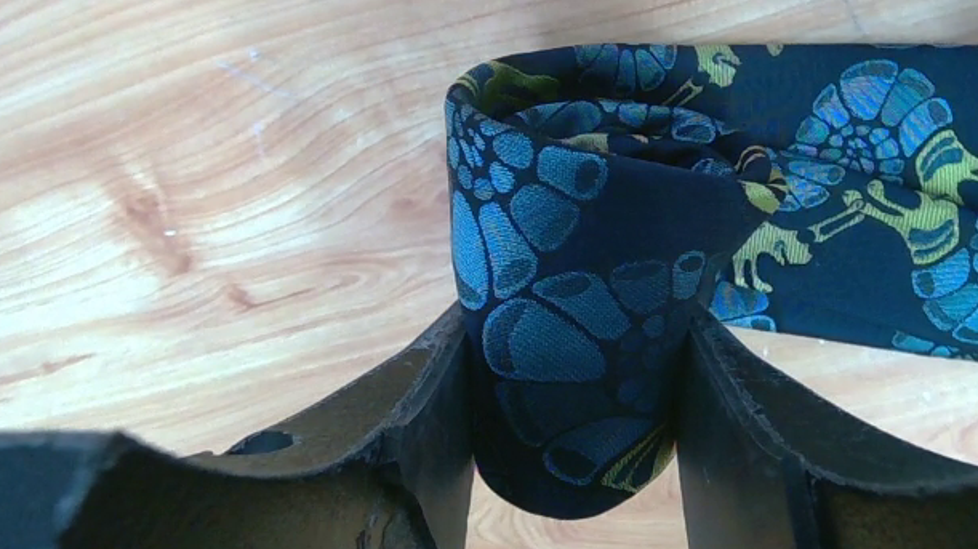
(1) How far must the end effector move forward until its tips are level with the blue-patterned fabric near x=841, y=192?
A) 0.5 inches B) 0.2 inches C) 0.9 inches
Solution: C) 0.9 inches
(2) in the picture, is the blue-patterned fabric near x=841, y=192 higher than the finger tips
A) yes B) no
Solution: A) yes
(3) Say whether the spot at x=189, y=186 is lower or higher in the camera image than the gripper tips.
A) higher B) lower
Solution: A) higher
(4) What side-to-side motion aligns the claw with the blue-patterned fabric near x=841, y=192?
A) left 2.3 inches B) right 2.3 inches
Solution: B) right 2.3 inches
